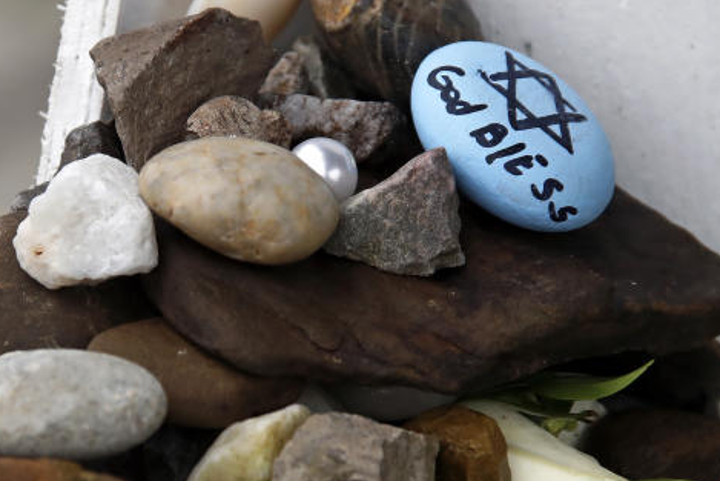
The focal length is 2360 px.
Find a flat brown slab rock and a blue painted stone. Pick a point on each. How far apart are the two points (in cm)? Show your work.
Flat brown slab rock: pixel (461, 306), depth ~ 50.5 cm
Blue painted stone: pixel (513, 136), depth ~ 51.3 cm
Offset across the image ~ 3.9 cm
Depth offset = 51.3 - 50.5 = 0.8 cm
Straight-line distance = sqrt(offset across the image**2 + depth offset**2) = sqrt(3.9**2 + 0.8**2) = 4.0 cm
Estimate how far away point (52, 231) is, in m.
0.50
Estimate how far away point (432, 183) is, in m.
0.50
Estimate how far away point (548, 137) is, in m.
0.51
